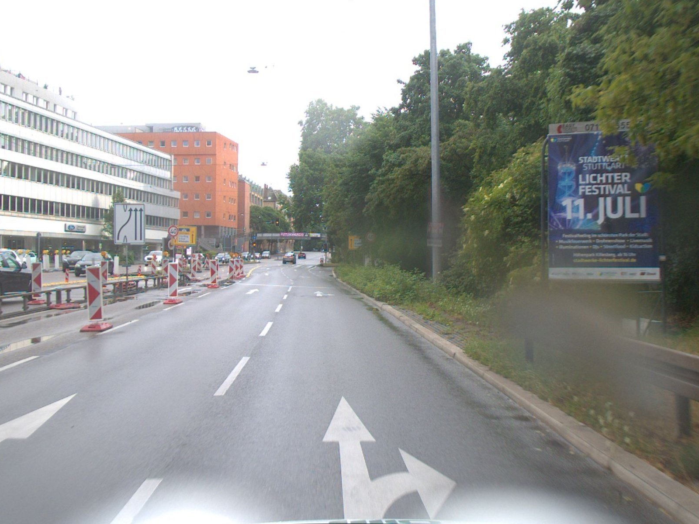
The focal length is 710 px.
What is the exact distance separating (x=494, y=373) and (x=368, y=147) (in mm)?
39366

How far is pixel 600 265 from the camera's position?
39.0ft

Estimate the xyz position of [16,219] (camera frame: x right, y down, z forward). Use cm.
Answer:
(-3651, -439, 7724)

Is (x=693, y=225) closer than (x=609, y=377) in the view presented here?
No

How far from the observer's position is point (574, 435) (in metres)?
6.07

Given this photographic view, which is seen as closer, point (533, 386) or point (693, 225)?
point (533, 386)

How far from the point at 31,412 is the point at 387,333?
856 centimetres

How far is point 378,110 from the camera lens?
2023 inches

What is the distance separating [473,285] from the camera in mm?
23902

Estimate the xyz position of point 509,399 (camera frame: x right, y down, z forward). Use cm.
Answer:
(176, 144, 779)

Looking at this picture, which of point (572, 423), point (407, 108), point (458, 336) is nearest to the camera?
point (572, 423)

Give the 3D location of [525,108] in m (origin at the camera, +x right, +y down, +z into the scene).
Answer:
(5.84, -4.84, 23.40)

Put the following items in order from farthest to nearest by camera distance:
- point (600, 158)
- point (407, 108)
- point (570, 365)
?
point (407, 108) > point (600, 158) > point (570, 365)

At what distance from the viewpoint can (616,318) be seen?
51.2 ft

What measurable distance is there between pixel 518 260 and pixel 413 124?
2203 centimetres

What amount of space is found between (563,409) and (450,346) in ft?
16.7

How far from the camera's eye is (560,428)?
6431 mm

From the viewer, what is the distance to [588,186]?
1206 cm

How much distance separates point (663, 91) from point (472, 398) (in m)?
3.58

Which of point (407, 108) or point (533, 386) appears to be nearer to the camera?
point (533, 386)

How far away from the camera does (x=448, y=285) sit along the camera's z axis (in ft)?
81.7

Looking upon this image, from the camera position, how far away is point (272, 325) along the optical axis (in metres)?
16.0

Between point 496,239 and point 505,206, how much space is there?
9.05 ft
